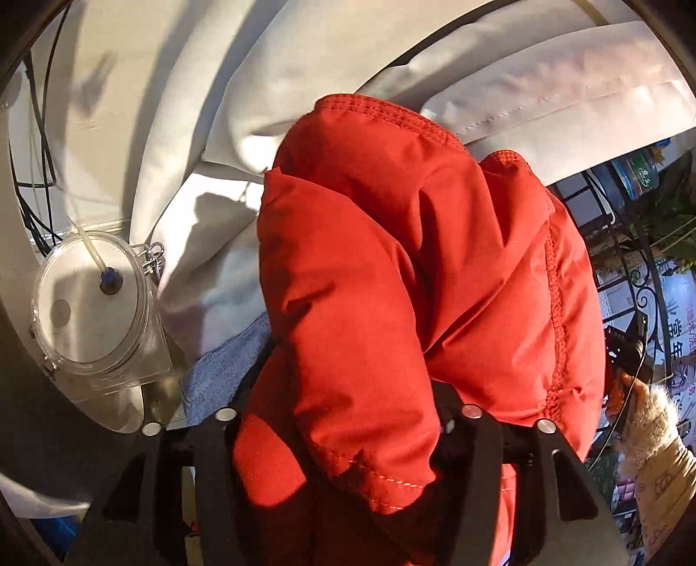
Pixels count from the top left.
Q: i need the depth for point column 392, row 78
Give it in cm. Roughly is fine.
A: 16 cm
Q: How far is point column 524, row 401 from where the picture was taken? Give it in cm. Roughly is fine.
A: 10 cm
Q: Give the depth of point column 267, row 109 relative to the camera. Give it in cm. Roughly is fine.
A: 15 cm
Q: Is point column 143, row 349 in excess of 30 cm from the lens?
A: No
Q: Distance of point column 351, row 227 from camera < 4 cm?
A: No
